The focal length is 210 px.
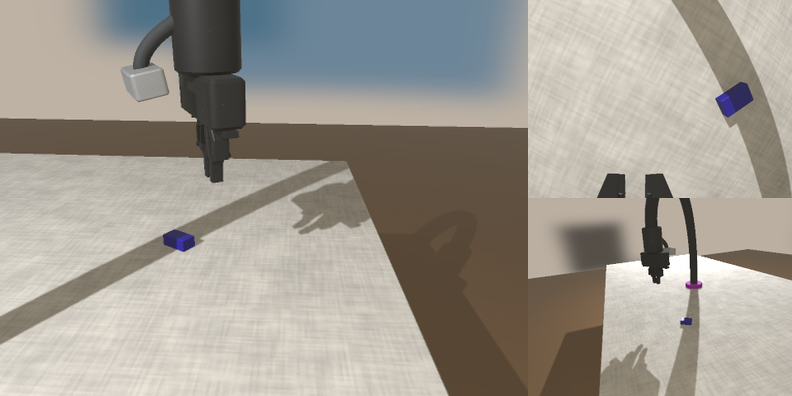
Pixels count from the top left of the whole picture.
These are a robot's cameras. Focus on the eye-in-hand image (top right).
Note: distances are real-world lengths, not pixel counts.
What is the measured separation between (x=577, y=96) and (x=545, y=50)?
6.3 centimetres

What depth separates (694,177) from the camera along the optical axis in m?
0.254

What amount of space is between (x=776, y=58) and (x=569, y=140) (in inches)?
10.74

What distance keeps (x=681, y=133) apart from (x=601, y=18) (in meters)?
0.154

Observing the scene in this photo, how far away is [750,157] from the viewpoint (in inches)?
10.31

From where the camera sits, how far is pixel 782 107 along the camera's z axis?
0.255 m

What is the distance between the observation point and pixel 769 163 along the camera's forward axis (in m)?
0.271

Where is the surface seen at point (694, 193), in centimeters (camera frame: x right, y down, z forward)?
(4.9, 12.6, 26.0)

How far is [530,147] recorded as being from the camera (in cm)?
21.4

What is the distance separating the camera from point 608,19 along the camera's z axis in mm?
201

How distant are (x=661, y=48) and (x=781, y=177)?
0.888 feet

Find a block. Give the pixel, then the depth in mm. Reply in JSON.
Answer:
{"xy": [734, 99], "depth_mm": 221}

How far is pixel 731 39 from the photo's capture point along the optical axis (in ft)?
0.738

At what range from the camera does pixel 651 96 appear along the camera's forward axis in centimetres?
22.4

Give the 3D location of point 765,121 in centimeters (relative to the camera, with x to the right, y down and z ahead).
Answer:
(14.0, 2.9, 25.4)
